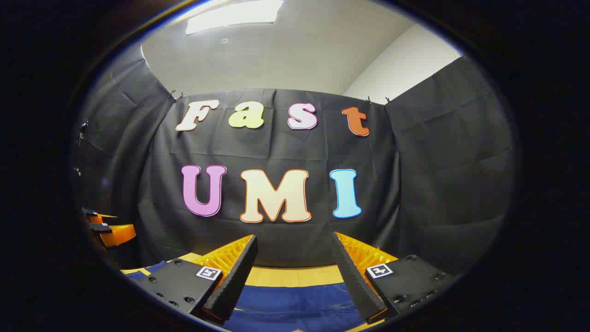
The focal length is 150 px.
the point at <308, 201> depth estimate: 28.4 inches
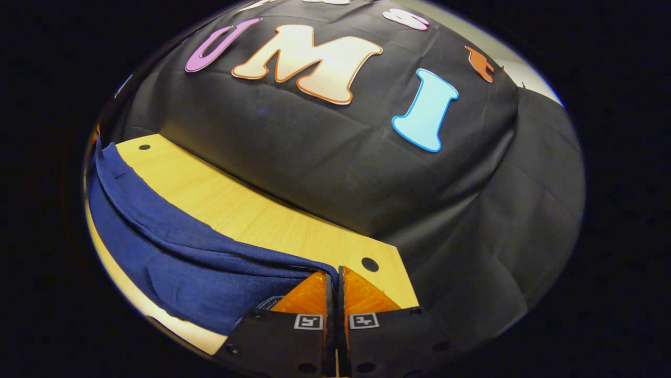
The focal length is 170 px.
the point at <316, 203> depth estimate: 18.6 inches
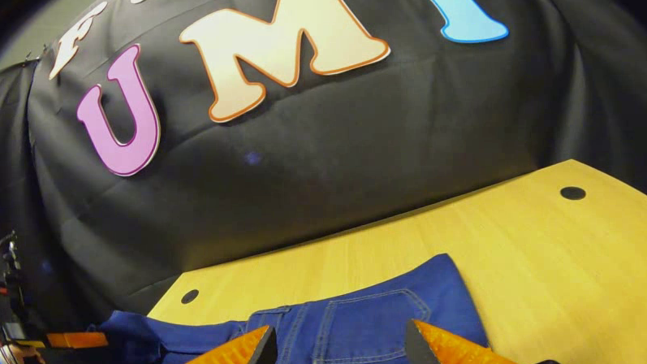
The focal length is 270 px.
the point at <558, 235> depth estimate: 10.1 inches
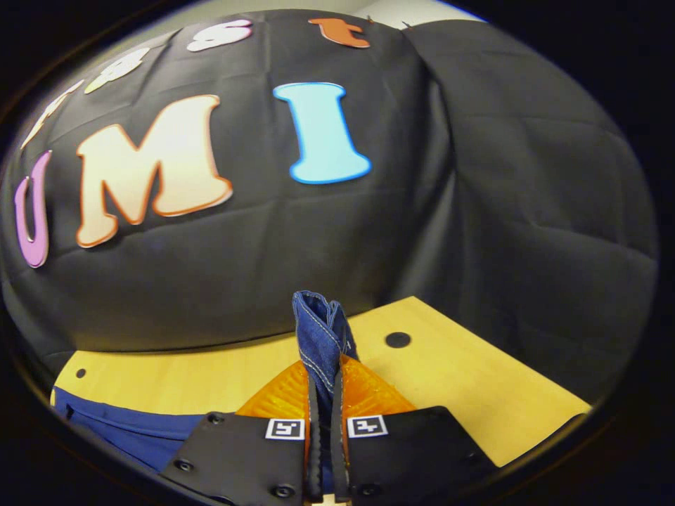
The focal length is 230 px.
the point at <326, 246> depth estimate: 15.7 inches
